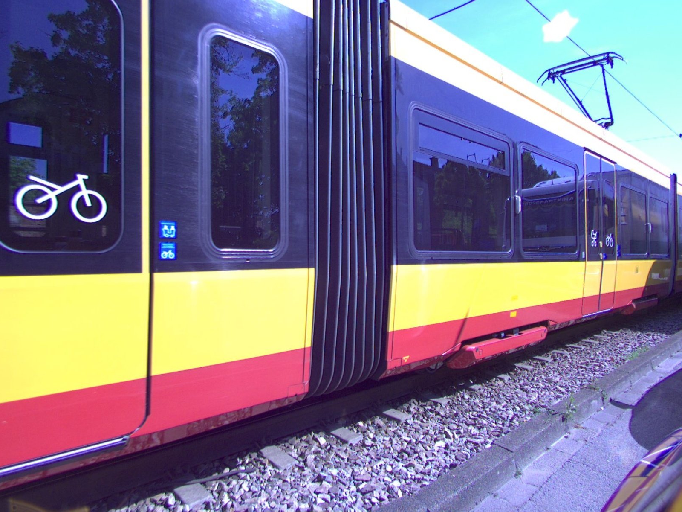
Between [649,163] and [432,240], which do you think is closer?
[432,240]

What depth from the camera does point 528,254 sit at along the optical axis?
16.2ft

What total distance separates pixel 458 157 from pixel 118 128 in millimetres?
3085

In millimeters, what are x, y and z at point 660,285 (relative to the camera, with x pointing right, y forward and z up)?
(6854, 9609, -605)

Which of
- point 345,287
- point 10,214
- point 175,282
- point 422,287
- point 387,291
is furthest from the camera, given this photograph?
point 422,287

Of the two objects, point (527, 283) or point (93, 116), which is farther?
point (527, 283)

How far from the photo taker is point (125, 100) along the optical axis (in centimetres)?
196

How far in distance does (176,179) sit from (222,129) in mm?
449

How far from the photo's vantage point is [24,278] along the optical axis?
1696 millimetres

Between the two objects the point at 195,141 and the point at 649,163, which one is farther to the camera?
the point at 649,163

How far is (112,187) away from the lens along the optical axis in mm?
1893

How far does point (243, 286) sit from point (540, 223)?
4669 mm

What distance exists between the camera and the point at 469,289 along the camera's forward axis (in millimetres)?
4116

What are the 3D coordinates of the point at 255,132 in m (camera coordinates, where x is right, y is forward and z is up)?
(-0.56, 2.68, 0.76)

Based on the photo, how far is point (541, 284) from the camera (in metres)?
5.27

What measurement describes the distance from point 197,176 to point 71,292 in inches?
33.2

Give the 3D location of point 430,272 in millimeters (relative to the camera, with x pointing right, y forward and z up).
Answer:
(761, 3685, -139)

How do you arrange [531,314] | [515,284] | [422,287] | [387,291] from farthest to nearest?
[531,314] > [515,284] > [422,287] > [387,291]

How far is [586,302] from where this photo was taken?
6.48m

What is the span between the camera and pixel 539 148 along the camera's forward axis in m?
5.31

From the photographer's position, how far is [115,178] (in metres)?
1.94

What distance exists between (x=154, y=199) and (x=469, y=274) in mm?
3036

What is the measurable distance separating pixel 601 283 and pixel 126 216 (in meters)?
7.07
